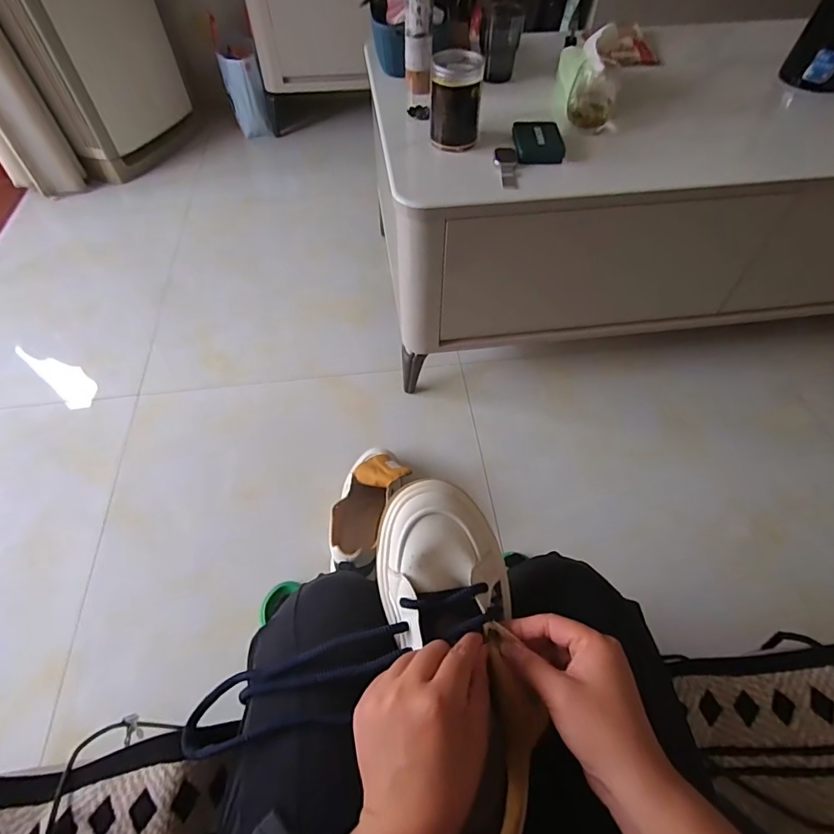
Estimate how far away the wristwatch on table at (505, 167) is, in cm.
76.1
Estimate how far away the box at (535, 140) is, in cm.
79.6
